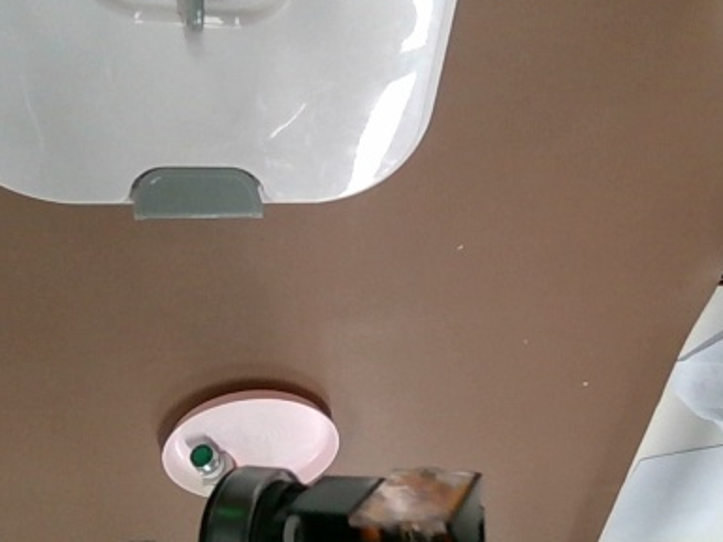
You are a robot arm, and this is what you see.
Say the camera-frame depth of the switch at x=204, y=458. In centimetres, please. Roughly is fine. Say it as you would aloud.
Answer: seventy-seven centimetres
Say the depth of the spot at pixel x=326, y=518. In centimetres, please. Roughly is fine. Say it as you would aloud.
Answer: twenty-eight centimetres
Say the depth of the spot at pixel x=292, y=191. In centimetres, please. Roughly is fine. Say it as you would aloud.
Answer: thirty-nine centimetres
